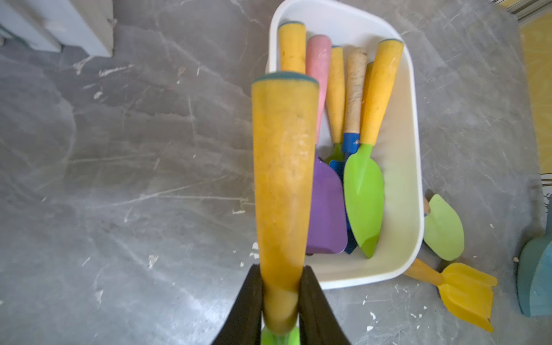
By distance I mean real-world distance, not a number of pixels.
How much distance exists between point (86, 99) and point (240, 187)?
0.16 m

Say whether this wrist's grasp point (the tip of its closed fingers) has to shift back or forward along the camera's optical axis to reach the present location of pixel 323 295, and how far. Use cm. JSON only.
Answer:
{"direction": "back", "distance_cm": 2.1}

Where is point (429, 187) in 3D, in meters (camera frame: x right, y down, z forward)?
(0.234, 0.028, 0.292)

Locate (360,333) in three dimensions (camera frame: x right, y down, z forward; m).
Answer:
(0.102, 0.187, 0.231)

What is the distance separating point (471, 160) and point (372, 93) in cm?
27.5

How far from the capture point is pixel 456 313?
0.26 m

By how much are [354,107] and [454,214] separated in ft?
0.79

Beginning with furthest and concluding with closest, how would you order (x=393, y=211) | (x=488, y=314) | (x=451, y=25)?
(x=451, y=25) > (x=488, y=314) > (x=393, y=211)

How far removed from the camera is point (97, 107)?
173 millimetres

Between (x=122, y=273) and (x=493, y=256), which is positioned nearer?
(x=122, y=273)

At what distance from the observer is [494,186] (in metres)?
0.34

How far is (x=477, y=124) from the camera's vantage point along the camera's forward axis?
1.144 feet

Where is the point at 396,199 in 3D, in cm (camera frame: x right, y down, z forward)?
(13.6, 3.3, 21.9)

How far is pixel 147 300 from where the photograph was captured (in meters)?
0.17

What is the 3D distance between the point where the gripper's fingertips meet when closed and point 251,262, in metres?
0.12

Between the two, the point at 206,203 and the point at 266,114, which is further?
the point at 206,203

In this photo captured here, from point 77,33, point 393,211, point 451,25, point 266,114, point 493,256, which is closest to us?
point 266,114

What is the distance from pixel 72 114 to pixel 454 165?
1.631 feet

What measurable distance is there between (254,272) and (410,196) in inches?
7.55

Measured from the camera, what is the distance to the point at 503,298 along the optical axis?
0.32m

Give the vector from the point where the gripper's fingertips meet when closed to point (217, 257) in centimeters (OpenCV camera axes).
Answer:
(-5.8, 3.3, 9.5)

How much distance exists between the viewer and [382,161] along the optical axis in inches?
9.34

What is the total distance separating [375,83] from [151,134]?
231mm

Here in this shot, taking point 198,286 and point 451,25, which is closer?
point 198,286

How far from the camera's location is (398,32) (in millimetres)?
306

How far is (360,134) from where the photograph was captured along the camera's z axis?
21.6 cm

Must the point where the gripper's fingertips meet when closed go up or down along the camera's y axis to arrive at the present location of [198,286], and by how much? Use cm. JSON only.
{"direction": "down", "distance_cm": 5.5}
